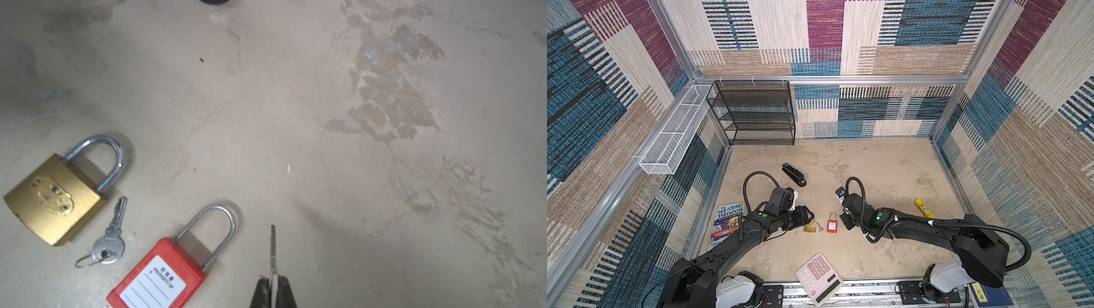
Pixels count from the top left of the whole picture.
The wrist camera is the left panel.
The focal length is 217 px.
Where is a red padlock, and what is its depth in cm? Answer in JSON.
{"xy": [158, 290], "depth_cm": 13.5}
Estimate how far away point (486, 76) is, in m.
0.244
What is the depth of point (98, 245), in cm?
15.3
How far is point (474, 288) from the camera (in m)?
0.182
